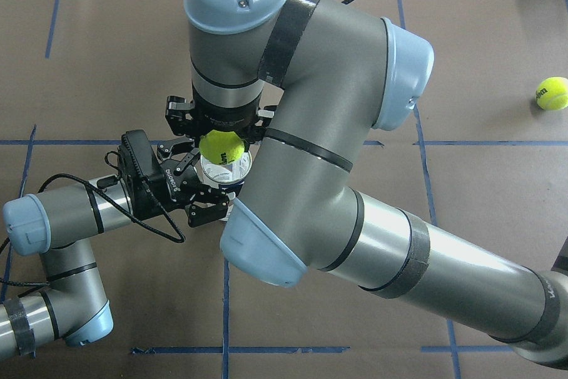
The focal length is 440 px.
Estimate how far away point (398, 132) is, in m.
0.91
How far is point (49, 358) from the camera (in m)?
0.75
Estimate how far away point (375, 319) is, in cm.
77.6
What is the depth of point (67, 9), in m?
1.01
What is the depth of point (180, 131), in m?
0.56
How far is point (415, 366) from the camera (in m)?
0.75
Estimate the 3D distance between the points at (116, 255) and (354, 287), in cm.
44.2
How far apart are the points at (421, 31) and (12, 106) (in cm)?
91.7
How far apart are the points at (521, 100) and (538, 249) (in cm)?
32.7
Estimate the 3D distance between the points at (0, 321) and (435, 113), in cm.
88.1
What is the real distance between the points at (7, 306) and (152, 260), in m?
0.26
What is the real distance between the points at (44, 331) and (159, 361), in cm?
21.5
